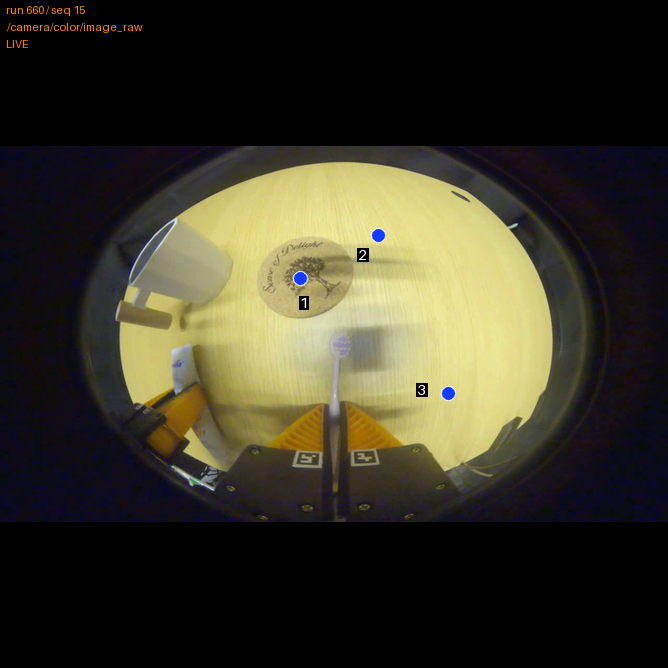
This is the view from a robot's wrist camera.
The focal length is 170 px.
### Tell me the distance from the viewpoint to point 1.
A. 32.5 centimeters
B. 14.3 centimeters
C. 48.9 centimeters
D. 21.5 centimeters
B. 14.3 centimeters

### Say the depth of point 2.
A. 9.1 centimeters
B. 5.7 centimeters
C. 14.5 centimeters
C. 14.5 centimeters

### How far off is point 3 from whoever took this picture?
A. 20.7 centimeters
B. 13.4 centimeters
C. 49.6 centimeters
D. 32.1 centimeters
B. 13.4 centimeters

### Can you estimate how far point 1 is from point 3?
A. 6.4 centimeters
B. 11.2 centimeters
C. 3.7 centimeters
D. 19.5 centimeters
D. 19.5 centimeters

